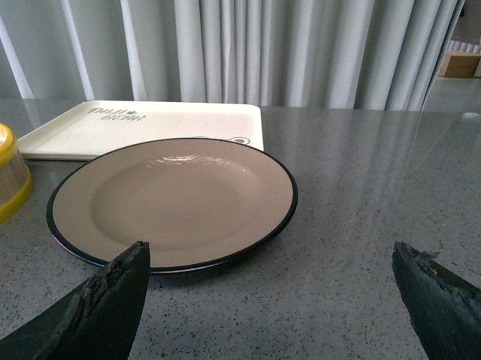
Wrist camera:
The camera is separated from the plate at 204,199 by 32.6 cm.
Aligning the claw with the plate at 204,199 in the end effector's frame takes 4.8 cm to the left and 10.8 cm down.
